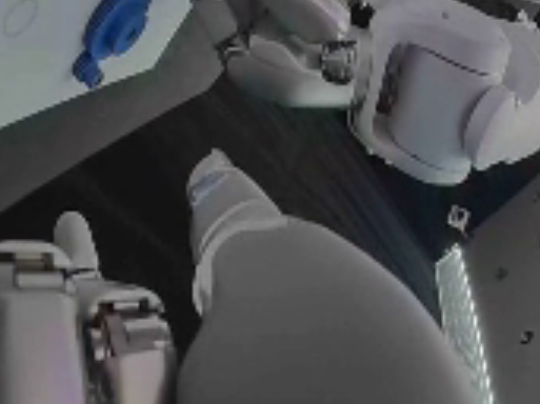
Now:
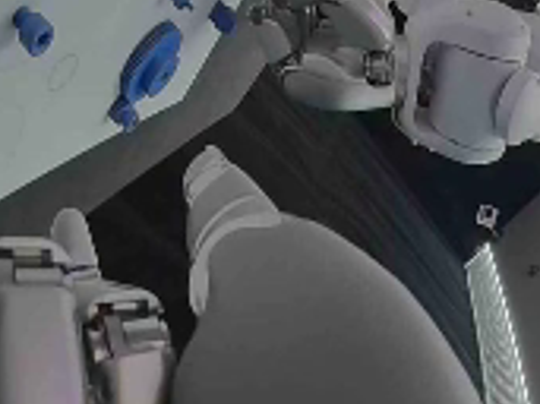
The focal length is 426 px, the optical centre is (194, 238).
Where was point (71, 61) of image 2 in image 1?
[29, 5]
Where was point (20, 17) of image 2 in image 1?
out of view
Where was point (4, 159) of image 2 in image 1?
out of view
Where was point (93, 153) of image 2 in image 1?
[55, 111]
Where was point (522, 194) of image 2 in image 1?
[494, 200]
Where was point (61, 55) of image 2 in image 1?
out of view
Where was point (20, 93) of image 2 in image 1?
out of view
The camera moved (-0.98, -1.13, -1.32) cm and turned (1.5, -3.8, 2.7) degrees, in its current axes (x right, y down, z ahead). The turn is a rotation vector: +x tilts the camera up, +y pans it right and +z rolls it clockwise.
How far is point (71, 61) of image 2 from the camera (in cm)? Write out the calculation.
Match in image 1: (29, 5)
Lens distortion: too large to triangulate
Estimated depth ≈ 23.2 cm
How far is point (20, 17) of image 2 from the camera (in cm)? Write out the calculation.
Match in image 1: out of view, so can't triangulate
Estimated depth ≈ 14.9 cm
